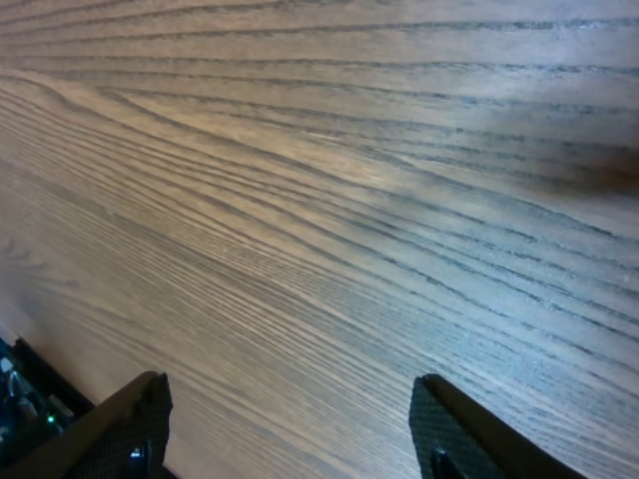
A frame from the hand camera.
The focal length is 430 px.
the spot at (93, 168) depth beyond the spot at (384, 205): 9.5 centimeters
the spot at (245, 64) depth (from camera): 14.7 centimeters
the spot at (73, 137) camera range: 23.4 centimeters
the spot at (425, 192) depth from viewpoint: 13.2 centimeters
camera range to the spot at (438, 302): 14.7 centimeters
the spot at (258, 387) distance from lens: 24.0 centimeters
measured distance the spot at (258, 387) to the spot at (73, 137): 17.5 centimeters
